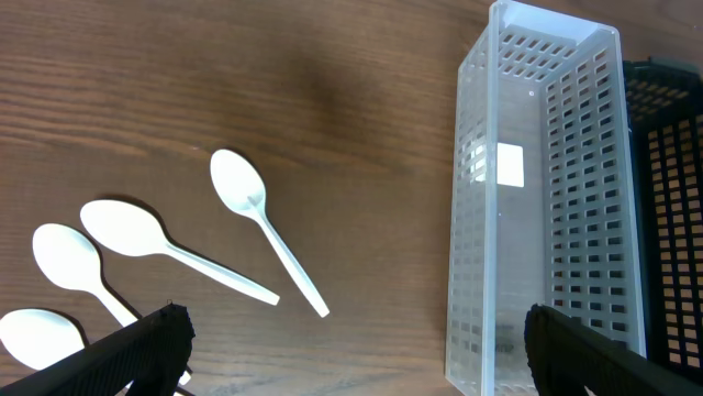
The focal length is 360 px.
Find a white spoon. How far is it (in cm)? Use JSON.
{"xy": [237, 182], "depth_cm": 31.4}
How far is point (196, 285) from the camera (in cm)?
29.5
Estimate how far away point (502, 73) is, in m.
0.392
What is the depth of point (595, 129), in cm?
32.6
